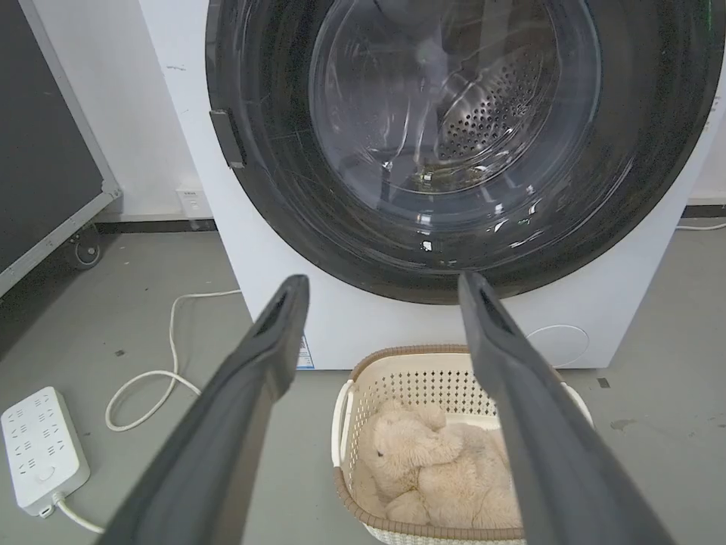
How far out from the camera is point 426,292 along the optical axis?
1.597ft

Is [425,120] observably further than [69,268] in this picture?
No

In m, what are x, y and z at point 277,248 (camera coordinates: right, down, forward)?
(-0.118, -0.033, 0.523)

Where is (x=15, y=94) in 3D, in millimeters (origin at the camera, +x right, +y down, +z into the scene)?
(-790, -403, 849)

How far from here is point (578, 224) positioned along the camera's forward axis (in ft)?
1.33

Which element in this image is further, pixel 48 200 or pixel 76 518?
pixel 48 200

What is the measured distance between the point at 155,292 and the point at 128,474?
499 mm

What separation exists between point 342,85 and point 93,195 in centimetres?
100.0

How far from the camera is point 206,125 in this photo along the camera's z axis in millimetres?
424

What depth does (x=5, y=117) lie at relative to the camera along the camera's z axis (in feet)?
2.73

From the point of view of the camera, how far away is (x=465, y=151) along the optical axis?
1.483 ft

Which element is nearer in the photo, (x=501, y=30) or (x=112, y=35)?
(x=501, y=30)

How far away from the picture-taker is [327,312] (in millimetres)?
591

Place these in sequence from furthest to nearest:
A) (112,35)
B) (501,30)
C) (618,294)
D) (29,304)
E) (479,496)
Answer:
(29,304)
(112,35)
(618,294)
(479,496)
(501,30)

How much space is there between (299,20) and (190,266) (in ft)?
2.83

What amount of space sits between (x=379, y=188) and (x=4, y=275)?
89.5 centimetres

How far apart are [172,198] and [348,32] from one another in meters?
0.98

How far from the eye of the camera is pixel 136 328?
35.53 inches

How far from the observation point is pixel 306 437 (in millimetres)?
625

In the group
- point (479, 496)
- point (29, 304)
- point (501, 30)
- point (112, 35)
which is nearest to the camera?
point (501, 30)

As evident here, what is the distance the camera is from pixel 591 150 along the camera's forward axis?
384 millimetres

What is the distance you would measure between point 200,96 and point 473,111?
1.005 feet

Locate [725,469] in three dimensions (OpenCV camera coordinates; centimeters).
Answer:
(54.3, 29.8, 49.2)
